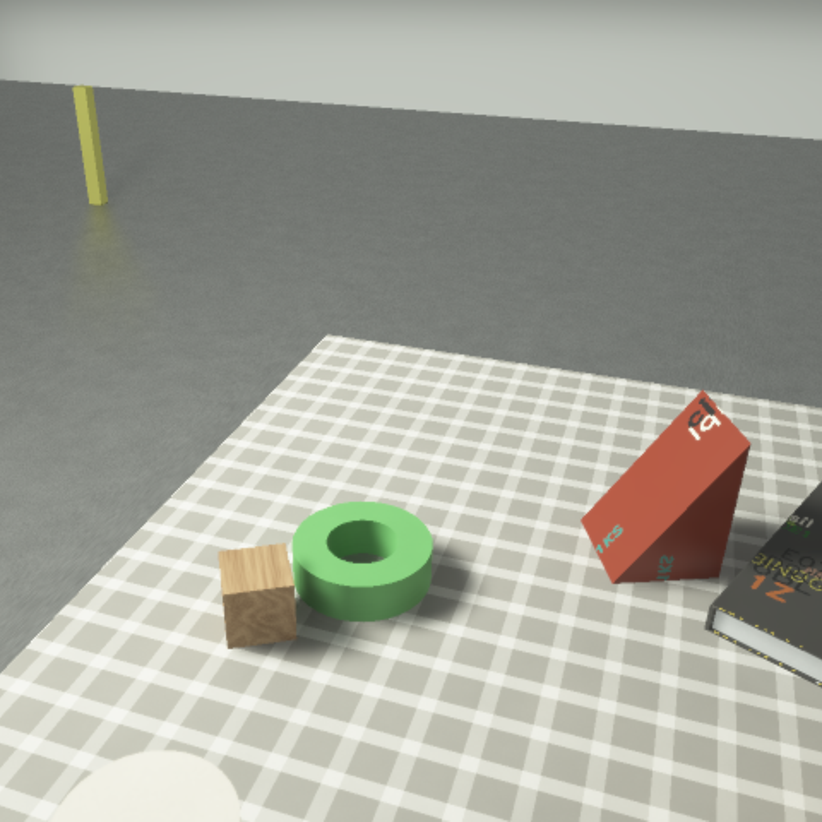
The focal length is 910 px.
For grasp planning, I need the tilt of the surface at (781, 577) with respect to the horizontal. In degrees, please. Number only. 0
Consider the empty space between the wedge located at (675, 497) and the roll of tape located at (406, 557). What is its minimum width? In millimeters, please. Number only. 80
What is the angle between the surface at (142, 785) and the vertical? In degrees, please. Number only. 90
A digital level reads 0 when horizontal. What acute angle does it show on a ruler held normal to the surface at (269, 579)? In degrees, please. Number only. 89
